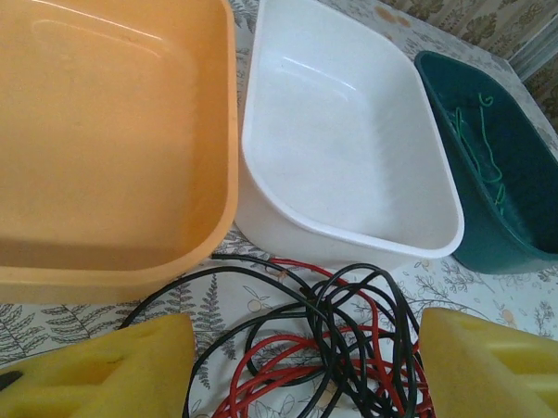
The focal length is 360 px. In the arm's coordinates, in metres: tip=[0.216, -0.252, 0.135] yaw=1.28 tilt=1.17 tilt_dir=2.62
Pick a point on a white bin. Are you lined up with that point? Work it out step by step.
White bin: at (347, 182)
Spot straight below the gripper: (192, 395)
Error right in the picture ≈ 0.101 m
Error up in the picture ≈ 0.168 m
Picture right, in the arm's axes = (cos(yaw), sin(yaw)) = (cos(1.28), sin(1.28)) = (0.287, 0.958)
Picture up, in the arm's axes = (-sin(yaw), cos(yaw)) = (-0.958, 0.287)
Move = error right · picture right + error up · picture up = 0.101 · (0.287, 0.958) + 0.168 · (-0.958, 0.287) = (-0.132, 0.145) m
Goal = tip + move = (0.216, -0.252) + (-0.132, 0.145) = (0.084, -0.107) m
Length of the move = √((-0.132)² + 0.145²) = 0.196 m
Lined up (within 0.02 m)? 0.196 ≥ 0.02, so no
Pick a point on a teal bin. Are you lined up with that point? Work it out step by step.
Teal bin: at (528, 219)
Spot straight below the gripper: (192, 395)
Error right in the picture ≈ 0.330 m
Error up in the picture ≈ 0.191 m
Picture right, in the arm's axes = (cos(yaw), sin(yaw)) = (cos(1.28), sin(1.28)) = (0.287, 0.958)
Picture up, in the arm's axes = (-sin(yaw), cos(yaw)) = (-0.958, 0.287)
Move = error right · picture right + error up · picture up = 0.330 · (0.287, 0.958) + 0.191 · (-0.958, 0.287) = (-0.088, 0.371) m
Goal = tip + move = (0.216, -0.252) + (-0.088, 0.371) = (0.128, 0.119) m
Length of the move = √((-0.088)² + 0.371²) = 0.381 m
Lined up (within 0.02 m)? 0.381 ≥ 0.02, so no
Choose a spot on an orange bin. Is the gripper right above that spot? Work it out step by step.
Orange bin: at (118, 87)
Spot straight below the gripper: (192, 395)
Error right in the picture ≈ -0.088 m
Error up in the picture ≈ 0.186 m
Picture right, in the arm's axes = (cos(yaw), sin(yaw)) = (cos(1.28), sin(1.28)) = (0.287, 0.958)
Picture up, in the arm's axes = (-sin(yaw), cos(yaw)) = (-0.958, 0.287)
Move = error right · picture right + error up · picture up = -0.088 · (0.287, 0.958) + 0.186 · (-0.958, 0.287) = (-0.203, -0.031) m
Goal = tip + move = (0.216, -0.252) + (-0.203, -0.031) = (0.013, -0.283) m
Length of the move = √((-0.203)² + (-0.031)²) = 0.205 m
Lined up (within 0.02 m)? 0.205 ≥ 0.02, so no
